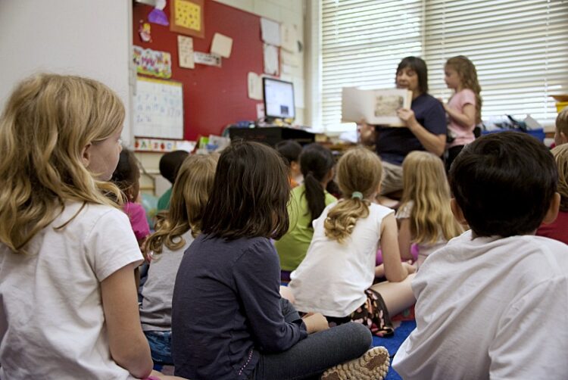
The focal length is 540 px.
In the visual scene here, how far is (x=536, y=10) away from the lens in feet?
13.6

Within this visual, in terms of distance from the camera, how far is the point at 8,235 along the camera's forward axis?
0.85 meters

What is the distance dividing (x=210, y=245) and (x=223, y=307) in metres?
0.14

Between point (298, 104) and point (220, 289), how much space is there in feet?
13.3

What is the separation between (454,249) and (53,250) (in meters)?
0.65

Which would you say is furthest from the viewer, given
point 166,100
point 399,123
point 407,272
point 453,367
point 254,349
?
point 166,100

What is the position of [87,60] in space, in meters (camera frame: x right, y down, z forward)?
(-1.05, -0.69, 2.92)

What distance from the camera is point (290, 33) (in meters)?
4.96

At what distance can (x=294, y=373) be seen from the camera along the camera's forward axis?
4.19 ft

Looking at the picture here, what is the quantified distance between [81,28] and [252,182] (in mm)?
2141

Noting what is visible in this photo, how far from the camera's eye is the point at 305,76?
518 cm

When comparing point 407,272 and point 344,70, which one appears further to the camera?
point 344,70

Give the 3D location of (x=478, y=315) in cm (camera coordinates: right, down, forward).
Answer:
(30, 19, 85)

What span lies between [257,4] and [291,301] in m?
3.40

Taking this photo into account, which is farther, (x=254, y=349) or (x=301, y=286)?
(x=301, y=286)

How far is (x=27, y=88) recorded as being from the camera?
902mm

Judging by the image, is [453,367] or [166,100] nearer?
[453,367]

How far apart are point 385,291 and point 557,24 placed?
10.2 ft

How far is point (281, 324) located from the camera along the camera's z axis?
1222mm

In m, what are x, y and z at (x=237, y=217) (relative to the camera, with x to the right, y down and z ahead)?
(-0.10, 0.06, 1.22)

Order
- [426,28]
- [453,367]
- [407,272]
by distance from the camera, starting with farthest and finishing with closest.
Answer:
[426,28], [407,272], [453,367]

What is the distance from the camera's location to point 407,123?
321cm

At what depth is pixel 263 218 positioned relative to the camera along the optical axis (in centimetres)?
123
